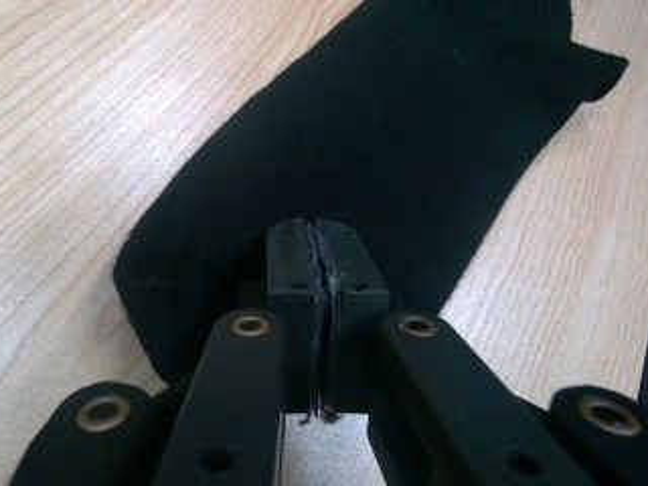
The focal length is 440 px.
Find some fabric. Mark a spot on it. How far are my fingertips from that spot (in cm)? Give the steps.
Where the fingertips would meet: pixel (304, 272), depth ~ 11.4 cm
Fabric: pixel (385, 142), depth ~ 13.4 cm
Forward = object depth - fingertip depth = 13.4 - 11.4 = 2.0 cm
Right of the fingertips ~ 2.7 cm
Down from the fingertips ~ -3.8 cm
Distance = sqrt(forward**2 + right**2 + down**2) = sqrt(2.0**2 + 2.7**2 + (-3.8)**2) = 5.1 cm
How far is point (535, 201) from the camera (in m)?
0.140
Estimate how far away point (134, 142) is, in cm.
12.0
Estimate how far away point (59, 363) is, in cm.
9.4
